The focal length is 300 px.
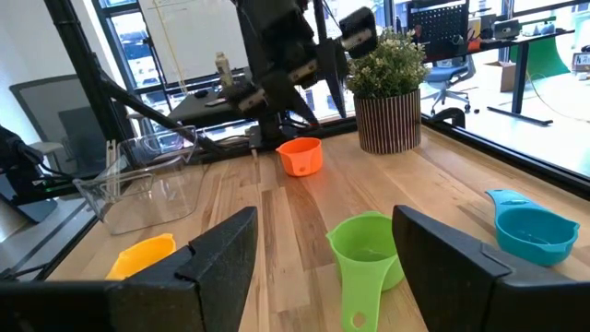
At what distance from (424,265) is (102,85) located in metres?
0.77

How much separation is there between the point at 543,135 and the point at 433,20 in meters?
1.27

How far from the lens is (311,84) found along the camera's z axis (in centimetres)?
35.0

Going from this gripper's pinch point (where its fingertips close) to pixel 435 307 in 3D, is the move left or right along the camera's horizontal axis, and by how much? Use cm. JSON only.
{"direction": "right", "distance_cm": 2.6}

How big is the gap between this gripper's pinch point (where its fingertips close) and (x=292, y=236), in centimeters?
31.6

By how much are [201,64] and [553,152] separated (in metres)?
3.15

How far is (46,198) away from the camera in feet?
2.46

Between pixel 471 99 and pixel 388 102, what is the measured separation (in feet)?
11.16

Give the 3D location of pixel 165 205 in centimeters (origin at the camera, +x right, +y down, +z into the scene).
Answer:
(-22.6, 6.2, 49.9)

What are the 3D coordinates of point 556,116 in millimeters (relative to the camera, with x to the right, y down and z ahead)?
(2224, -445, 2578)

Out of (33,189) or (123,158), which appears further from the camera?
(33,189)

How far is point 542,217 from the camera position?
0.31 meters

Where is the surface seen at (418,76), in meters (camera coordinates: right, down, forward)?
(0.215, -0.168, 0.547)

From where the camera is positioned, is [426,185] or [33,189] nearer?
[426,185]

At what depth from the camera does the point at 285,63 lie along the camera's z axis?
1.072ft

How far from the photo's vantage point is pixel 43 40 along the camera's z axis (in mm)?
2716

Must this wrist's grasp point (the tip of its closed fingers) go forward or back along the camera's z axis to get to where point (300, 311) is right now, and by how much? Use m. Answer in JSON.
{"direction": "forward", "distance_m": 0.189}

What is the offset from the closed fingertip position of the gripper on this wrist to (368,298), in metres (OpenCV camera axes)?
(0.047, 0.093, 0.145)

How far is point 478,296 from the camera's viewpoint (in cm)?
6.3

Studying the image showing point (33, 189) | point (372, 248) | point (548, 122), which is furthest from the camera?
point (548, 122)

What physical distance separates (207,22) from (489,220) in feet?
10.54

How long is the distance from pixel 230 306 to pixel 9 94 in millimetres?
3211

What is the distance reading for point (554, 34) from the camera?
6.937 feet

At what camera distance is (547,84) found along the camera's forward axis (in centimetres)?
281.2

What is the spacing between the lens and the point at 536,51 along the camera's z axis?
8.860 feet

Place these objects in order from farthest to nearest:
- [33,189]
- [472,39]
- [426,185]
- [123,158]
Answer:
[472,39] → [33,189] → [123,158] → [426,185]

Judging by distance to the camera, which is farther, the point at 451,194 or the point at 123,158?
the point at 123,158
